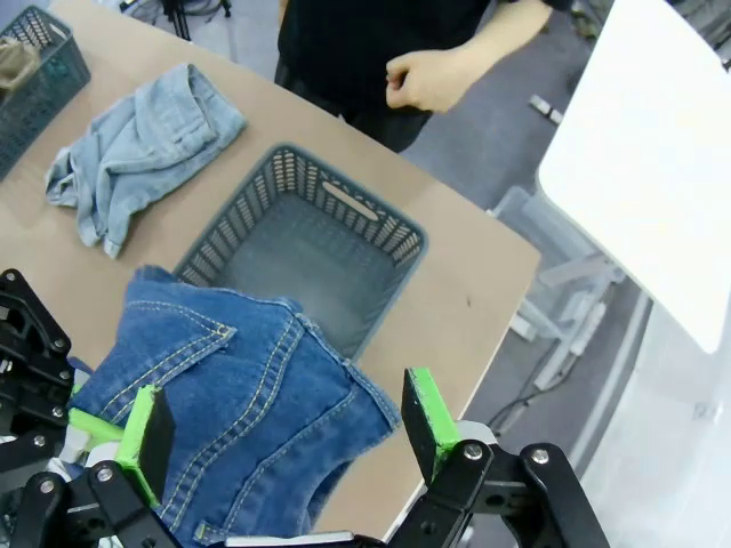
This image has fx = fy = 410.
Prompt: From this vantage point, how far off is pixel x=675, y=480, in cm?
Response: 94.9 centimeters.

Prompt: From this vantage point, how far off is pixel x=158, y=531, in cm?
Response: 6.8 centimeters.

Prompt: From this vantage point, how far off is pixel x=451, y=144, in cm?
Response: 165.2 centimeters.

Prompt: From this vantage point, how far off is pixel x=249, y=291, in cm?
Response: 55.0 centimeters.

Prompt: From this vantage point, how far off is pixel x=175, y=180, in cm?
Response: 54.9 centimeters.

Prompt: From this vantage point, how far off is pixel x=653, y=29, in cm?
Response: 87.4 centimeters.

